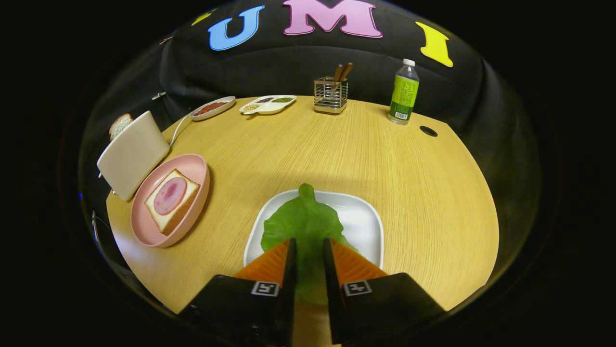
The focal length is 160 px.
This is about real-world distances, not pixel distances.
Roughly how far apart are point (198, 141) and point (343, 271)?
43.3cm

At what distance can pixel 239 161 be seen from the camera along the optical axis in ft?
0.838

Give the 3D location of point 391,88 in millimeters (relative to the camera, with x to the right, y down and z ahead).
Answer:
(294, -389, 435)

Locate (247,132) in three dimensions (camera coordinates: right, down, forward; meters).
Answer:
(-0.150, -0.127, 0.329)

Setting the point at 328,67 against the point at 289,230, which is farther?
the point at 328,67

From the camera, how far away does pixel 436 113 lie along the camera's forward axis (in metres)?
0.455

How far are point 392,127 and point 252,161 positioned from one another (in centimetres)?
33.4

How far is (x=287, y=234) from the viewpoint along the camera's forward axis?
147 millimetres

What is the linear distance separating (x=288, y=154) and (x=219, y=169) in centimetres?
12.7

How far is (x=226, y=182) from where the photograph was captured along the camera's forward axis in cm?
22.1

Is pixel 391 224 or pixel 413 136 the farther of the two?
pixel 413 136

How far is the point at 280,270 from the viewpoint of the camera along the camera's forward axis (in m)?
0.089

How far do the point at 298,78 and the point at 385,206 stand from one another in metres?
0.595

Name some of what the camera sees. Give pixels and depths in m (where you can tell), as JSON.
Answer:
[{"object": "round wood-grain desk", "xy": [408, 168], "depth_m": 0.231}, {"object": "round pink meat slice", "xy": [169, 194]}, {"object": "white square tray", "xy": [360, 217], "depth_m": 0.167}, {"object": "bread slice", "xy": [119, 126]}]

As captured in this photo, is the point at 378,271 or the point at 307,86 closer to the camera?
the point at 378,271

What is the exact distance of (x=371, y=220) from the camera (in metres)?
0.161

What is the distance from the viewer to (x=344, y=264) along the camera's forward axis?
96mm

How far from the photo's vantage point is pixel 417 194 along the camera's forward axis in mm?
193
